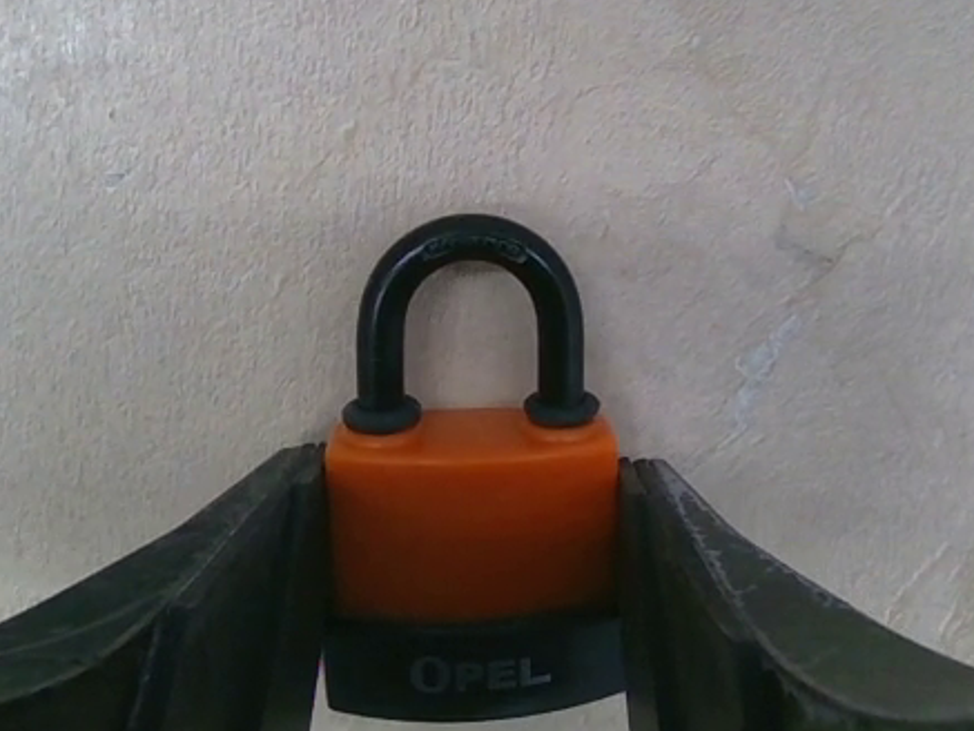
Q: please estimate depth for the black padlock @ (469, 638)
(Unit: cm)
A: around 13.5cm
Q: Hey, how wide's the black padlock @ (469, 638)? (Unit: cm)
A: around 4.0cm
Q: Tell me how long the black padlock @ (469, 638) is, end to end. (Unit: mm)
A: around 73mm
